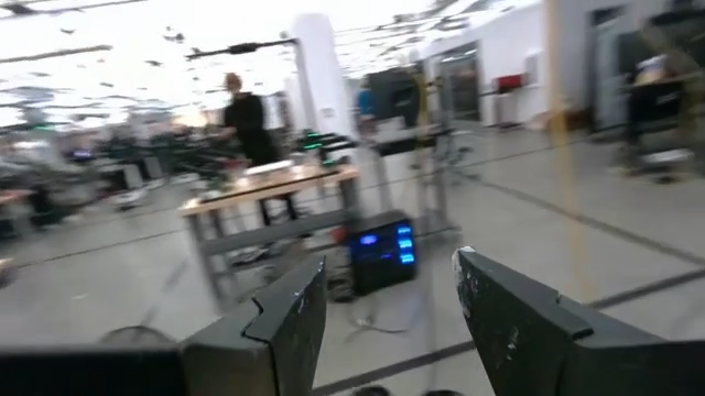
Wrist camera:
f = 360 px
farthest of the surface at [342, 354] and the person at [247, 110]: person at [247, 110]
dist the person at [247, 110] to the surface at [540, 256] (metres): 2.6
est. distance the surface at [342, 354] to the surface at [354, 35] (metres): 4.5
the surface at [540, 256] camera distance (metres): 2.8
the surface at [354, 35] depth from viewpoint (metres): 5.1
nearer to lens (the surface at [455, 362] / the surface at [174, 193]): surface at [455, 362]
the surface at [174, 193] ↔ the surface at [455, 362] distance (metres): 5.1
